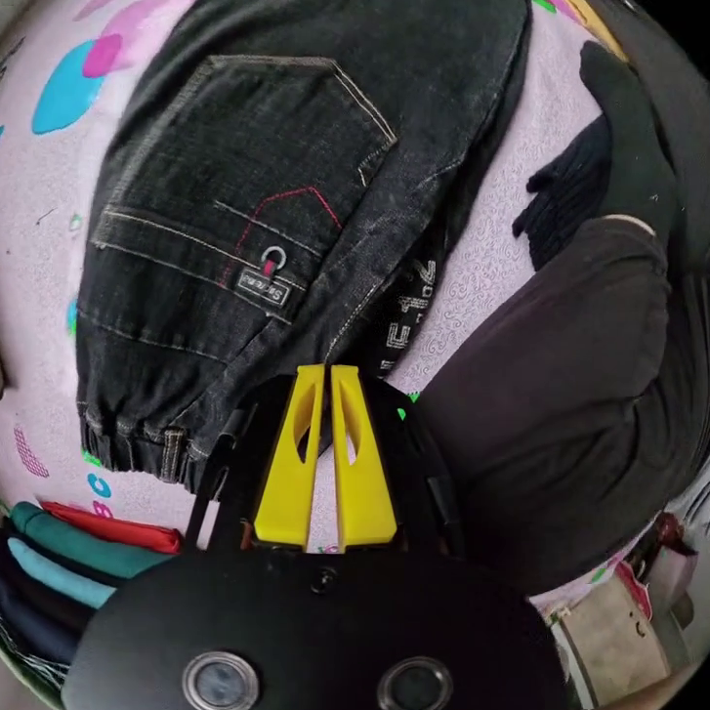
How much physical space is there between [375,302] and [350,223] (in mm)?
55

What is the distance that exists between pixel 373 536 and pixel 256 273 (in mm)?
165

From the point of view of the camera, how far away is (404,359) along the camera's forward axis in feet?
0.751

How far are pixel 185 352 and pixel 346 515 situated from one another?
17.5 cm

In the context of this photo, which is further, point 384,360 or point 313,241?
point 384,360

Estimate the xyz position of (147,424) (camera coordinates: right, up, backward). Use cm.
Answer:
(-17.1, -5.6, -18.1)

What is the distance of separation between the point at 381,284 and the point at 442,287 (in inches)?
2.61

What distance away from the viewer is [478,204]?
198mm

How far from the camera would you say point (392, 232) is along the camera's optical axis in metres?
0.169

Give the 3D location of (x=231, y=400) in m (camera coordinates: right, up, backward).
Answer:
(-0.095, -0.035, -0.196)

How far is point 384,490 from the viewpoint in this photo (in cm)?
7.1

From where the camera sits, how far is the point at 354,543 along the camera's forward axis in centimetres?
5.8

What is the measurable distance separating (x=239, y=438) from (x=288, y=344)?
11.5 cm

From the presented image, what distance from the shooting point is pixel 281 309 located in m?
0.177

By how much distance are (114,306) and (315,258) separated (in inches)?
5.97

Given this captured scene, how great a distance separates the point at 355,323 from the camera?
184 mm

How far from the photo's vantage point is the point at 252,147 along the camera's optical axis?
0.148 m

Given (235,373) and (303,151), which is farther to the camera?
(235,373)

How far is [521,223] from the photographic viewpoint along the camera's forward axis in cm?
20.3

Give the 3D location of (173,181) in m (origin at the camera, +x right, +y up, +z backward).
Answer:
(-0.122, 0.126, -0.143)

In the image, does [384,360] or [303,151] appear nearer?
[303,151]
